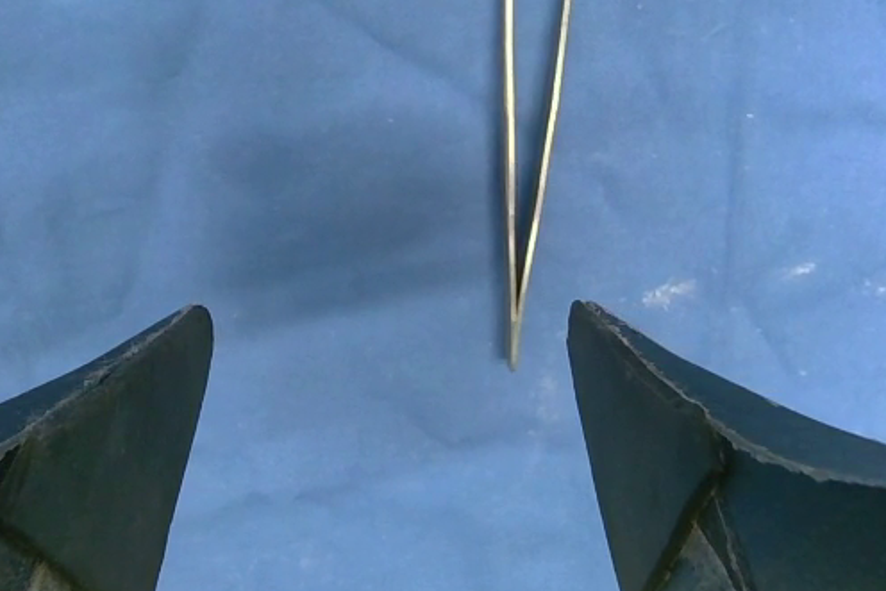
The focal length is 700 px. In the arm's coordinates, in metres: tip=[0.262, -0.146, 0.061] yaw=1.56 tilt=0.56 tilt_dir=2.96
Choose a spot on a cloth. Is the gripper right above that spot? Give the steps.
Cloth: at (117, 34)
Spot straight below the gripper: (380, 244)
Offset right in the image ≈ -0.061 m
Offset up in the image ≈ 0.055 m
Image right, in the arm's axes = (cos(yaw), sin(yaw)) = (cos(1.56), sin(1.56)) = (0.011, 1.000)
Image up, in the arm's axes = (-sin(yaw), cos(yaw)) = (-1.000, 0.011)
Move = offset right × image right + offset up × image up = -0.061 × (0.011, 1.000) + 0.055 × (-1.000, 0.011) = (-0.056, -0.060) m
New position = tip + move = (0.262, -0.146) + (-0.056, -0.060) = (0.206, -0.206) m
Distance to move = √((-0.056)² + (-0.060)²) = 0.082 m
Lined up (within 0.02 m)? 0.082 ≥ 0.02, so no
